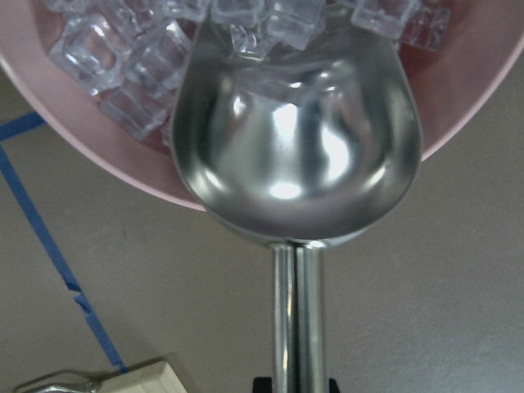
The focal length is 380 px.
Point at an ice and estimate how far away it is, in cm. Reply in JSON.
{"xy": [90, 51], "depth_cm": 17.0}
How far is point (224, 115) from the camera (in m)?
0.136
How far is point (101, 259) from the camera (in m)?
0.284
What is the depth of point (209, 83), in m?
0.140
